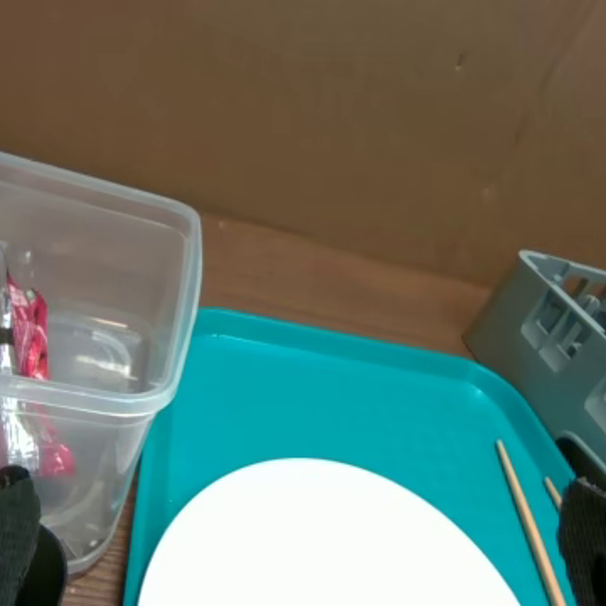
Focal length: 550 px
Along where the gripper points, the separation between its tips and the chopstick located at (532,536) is 7 in.
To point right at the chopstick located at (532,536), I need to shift 6 in right and 8 in down.
